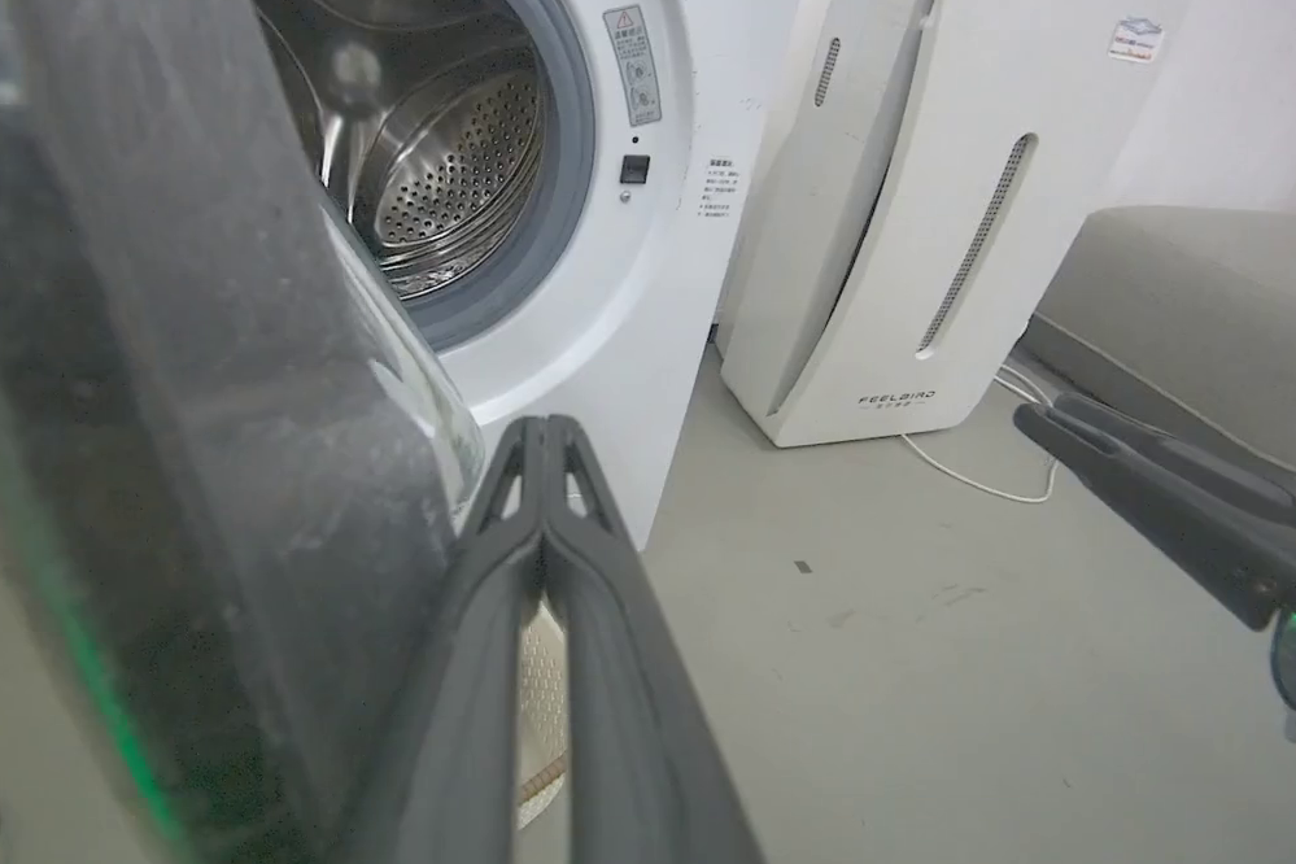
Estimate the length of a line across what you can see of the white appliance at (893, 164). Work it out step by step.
Real size ≈ 41.3 cm
Endpoints: (793, 127), (1074, 232)
Size in pixels = √((1074 − 793)² + (232 − 127)²) = 300 px
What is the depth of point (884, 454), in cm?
103.0
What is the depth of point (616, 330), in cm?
56.8
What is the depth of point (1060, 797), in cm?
60.4
